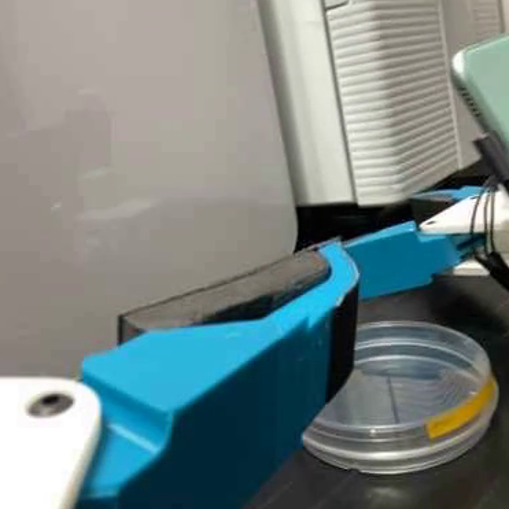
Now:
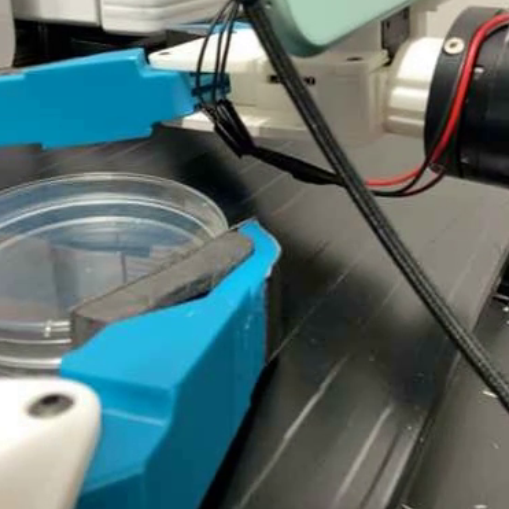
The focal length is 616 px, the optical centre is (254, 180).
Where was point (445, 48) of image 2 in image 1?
out of view
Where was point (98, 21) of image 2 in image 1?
[353, 200]
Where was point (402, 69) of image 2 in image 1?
out of view
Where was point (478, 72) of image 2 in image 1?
out of view
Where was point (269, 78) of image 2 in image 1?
out of view
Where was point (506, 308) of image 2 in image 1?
out of view
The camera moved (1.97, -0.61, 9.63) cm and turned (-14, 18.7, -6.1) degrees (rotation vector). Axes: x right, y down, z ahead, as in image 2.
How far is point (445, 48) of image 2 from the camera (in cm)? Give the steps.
Match in image 1: out of view, so can't triangulate
Depth ≈ 17.9 cm
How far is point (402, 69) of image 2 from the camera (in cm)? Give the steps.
Match in image 1: out of view, so can't triangulate
Depth ≈ 19.7 cm
